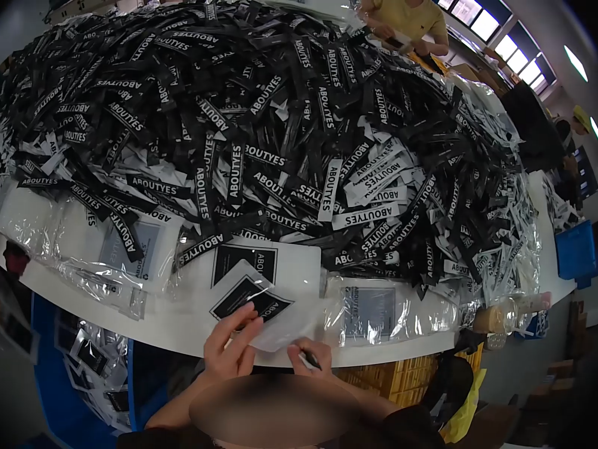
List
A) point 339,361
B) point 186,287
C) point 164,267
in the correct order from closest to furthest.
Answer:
point 164,267 < point 186,287 < point 339,361

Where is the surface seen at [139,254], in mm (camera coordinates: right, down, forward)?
(-234, 46, 278)

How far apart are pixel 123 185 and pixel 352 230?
1.306 feet

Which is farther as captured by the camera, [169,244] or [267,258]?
[267,258]

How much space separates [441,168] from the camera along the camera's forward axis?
358 millimetres

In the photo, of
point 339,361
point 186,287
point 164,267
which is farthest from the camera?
point 339,361

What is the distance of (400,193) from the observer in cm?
38.5

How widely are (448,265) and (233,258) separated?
0.40 m

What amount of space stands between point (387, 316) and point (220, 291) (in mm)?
285

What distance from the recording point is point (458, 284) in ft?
1.25

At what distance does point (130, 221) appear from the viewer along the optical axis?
11.16 inches

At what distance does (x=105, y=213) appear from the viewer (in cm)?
26.4

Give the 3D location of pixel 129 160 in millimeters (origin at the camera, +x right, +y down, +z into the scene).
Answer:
(-280, -107, 294)

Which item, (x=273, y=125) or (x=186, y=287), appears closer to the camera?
(x=186, y=287)

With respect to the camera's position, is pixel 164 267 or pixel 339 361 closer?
pixel 164 267

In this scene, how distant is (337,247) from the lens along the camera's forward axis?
1.230 feet

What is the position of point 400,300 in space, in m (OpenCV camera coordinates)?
(0.185, 0.136, 0.371)

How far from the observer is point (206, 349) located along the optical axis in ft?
0.77

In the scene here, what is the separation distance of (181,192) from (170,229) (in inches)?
2.43

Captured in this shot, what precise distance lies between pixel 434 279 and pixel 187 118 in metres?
0.50

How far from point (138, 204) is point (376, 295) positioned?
1.386 feet

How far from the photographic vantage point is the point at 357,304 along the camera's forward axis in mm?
361

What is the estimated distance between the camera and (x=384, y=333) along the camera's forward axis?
34.6 centimetres
